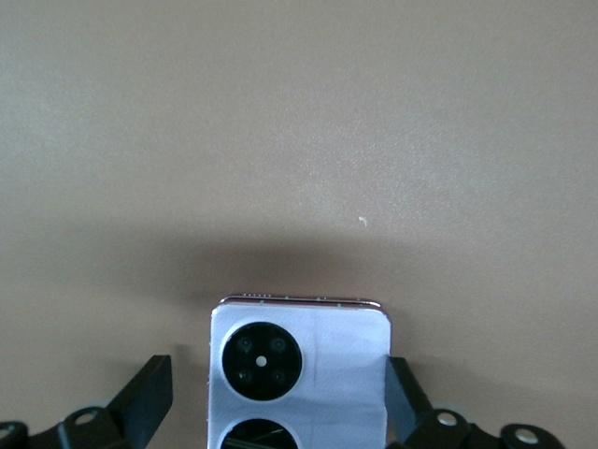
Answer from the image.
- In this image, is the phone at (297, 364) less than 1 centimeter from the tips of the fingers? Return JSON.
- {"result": false}
